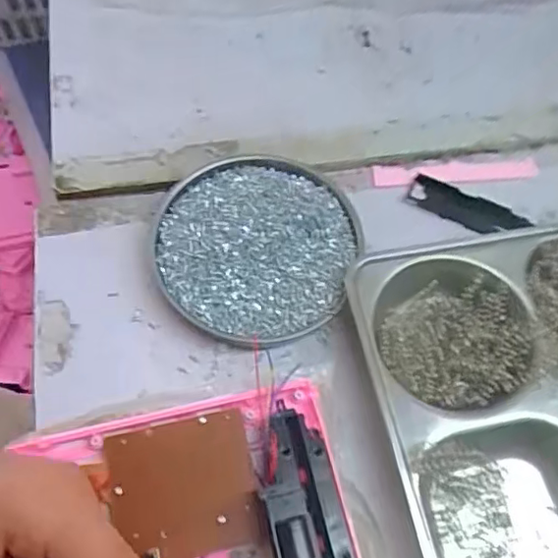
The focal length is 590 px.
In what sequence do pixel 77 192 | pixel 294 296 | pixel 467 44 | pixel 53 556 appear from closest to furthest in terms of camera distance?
pixel 53 556 < pixel 294 296 < pixel 77 192 < pixel 467 44

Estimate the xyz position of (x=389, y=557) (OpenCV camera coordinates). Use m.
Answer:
(0.059, 0.148, 0.314)

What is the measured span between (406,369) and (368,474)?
0.210ft

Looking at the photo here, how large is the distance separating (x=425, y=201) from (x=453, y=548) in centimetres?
22.8

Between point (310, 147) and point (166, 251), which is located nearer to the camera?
point (166, 251)

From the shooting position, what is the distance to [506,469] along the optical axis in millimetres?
342

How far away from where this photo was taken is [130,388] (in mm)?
364

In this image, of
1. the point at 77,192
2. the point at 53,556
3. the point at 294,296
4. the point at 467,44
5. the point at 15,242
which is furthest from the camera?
the point at 15,242

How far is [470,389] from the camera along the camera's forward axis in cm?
34.6

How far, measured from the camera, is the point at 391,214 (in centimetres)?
41.9

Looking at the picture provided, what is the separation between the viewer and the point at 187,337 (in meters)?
0.372

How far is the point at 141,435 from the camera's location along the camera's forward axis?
31.0cm

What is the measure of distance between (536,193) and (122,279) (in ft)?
0.989

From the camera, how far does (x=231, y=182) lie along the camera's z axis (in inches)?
15.73

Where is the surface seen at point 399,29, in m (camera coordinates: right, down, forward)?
(0.100, -0.207, 0.491)

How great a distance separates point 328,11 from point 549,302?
0.957ft

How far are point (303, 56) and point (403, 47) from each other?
84mm

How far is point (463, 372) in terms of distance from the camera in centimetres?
35.1

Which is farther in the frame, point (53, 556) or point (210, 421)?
point (210, 421)

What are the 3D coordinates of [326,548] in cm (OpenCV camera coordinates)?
(2.3, 12.9, 28.3)

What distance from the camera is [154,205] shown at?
41.2 centimetres

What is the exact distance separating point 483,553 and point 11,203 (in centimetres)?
90.7
